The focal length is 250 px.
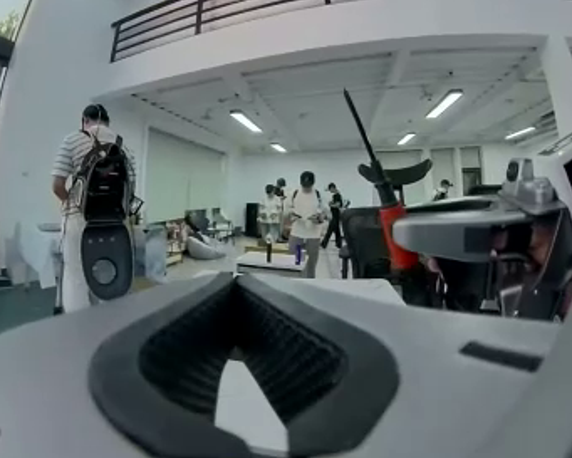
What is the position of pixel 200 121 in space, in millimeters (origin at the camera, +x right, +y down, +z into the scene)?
(-1736, -2171, 4672)

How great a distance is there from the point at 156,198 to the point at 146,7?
329.4 cm

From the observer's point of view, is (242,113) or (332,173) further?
(332,173)

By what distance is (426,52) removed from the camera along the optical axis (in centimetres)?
232.9

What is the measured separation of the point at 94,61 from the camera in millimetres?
2301

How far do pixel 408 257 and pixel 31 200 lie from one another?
11.251 feet

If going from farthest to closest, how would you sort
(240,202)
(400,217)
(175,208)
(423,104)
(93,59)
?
(240,202) > (175,208) > (423,104) > (93,59) > (400,217)

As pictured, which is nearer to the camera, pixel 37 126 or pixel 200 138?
pixel 37 126

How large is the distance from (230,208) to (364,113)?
11.974ft

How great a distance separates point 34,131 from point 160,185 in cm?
251.1

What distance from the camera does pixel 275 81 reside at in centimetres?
299.4

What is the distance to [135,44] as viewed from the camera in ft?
7.809

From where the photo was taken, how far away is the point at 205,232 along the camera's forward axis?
5.907m

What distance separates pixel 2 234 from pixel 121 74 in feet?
7.880

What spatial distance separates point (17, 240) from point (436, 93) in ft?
19.691

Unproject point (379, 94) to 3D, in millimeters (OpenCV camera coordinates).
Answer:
(1465, -1878, 3372)

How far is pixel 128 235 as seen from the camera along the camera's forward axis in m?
1.348

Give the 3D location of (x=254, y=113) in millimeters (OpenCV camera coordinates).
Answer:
(-512, -1985, 4051)

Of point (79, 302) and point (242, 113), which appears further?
point (242, 113)

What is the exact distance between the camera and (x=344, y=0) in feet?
6.338

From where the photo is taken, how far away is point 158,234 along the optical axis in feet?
12.071

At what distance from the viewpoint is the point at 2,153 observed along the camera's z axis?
1578mm

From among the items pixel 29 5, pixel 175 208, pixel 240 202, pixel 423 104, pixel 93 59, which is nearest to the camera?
pixel 29 5
